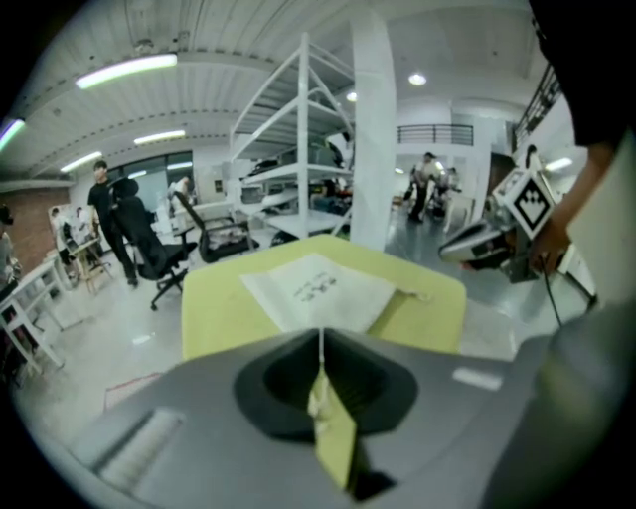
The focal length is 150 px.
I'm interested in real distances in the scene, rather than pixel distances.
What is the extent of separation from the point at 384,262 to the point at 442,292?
0.651ft

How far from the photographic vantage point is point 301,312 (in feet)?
0.914

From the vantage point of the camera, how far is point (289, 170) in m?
0.866

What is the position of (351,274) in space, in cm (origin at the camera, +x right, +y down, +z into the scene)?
(8.3, 5.1, 38.7)

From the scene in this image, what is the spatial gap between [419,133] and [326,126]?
6556 millimetres

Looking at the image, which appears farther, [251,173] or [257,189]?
[257,189]

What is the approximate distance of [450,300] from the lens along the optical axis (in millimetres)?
292

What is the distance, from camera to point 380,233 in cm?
116.7

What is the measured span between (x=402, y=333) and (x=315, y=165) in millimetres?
970

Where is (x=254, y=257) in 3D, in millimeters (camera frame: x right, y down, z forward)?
(-225, 8, 494)

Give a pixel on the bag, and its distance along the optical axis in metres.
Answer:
[319,289], 0.331 metres

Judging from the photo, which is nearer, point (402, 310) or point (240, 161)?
point (402, 310)

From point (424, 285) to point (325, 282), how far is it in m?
0.270

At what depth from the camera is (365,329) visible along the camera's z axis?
0.241 metres

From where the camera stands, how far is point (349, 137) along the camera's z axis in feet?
3.690

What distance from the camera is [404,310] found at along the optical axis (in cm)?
28.3

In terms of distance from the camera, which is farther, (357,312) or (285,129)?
(285,129)

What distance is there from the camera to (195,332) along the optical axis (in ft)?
0.708
